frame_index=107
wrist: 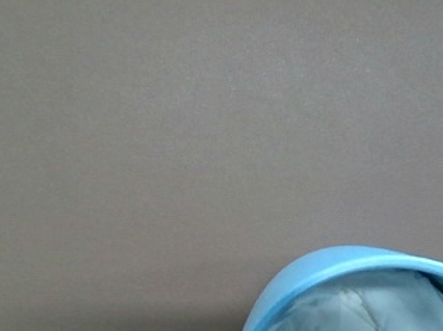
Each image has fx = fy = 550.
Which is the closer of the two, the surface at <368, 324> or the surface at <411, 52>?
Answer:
surface at <368, 324>
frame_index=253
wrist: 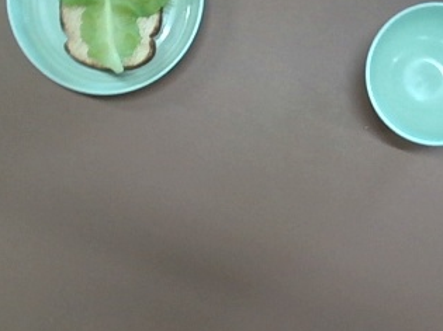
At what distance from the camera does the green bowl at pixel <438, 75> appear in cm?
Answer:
53.2
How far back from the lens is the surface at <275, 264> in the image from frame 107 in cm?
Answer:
22.6
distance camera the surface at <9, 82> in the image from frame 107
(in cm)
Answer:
24.3
